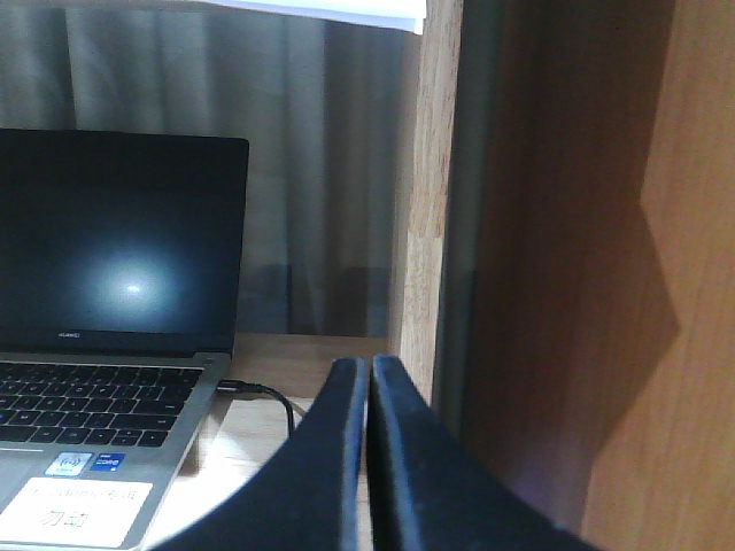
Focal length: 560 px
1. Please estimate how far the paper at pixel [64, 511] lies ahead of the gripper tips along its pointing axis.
0.162 meters
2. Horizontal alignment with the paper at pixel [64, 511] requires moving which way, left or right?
Left
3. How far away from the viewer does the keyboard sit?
0.447 meters
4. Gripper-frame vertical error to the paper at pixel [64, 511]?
Down 0.193 meters
